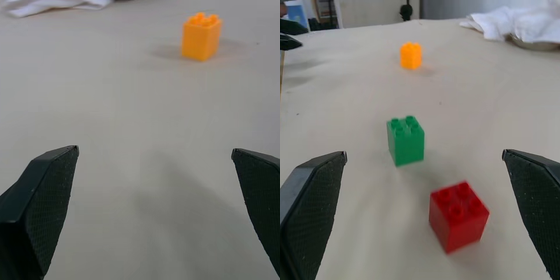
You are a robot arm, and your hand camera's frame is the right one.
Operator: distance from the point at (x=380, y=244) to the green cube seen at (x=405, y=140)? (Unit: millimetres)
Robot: Somewhere around 92 millimetres.
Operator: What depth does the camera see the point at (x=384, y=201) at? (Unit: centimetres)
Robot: 19.6 centimetres from the camera.
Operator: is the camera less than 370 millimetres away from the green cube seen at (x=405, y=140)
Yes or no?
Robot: Yes.
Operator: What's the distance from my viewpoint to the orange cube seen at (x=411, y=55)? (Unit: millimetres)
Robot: About 421 millimetres from the camera.
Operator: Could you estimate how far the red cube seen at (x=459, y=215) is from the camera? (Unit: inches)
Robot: About 5.7 inches from the camera.
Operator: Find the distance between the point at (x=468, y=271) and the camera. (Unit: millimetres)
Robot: About 152 millimetres from the camera.
